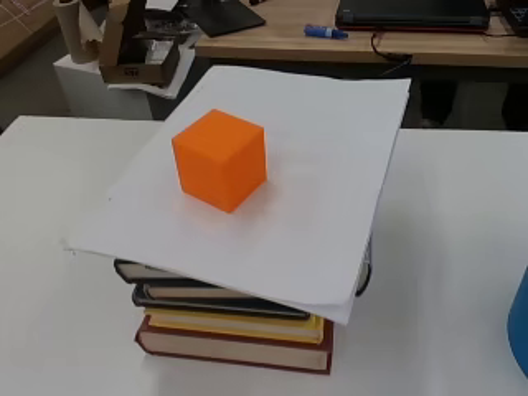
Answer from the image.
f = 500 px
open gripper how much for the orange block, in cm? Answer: 8.0
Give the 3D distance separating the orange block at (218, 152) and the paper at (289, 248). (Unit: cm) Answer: 8.4
